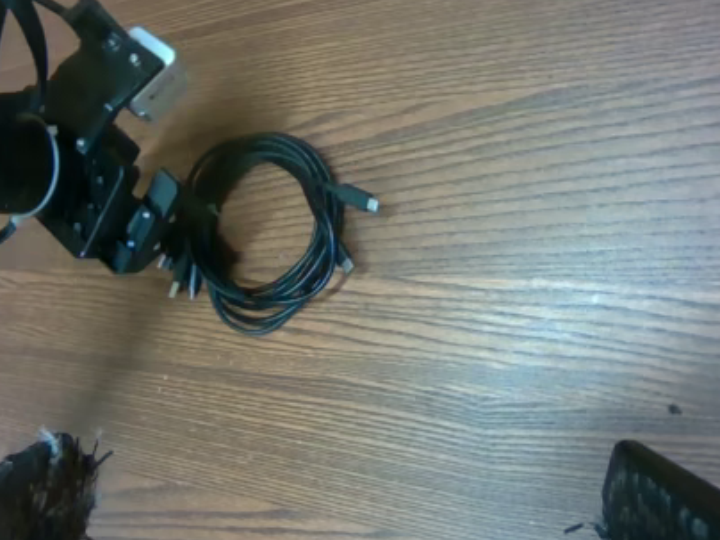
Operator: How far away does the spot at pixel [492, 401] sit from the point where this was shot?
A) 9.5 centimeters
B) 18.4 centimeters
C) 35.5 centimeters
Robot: C)
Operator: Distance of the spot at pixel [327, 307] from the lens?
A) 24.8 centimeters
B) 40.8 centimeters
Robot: B)
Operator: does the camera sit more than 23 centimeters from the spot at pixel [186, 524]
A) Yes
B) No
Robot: A)
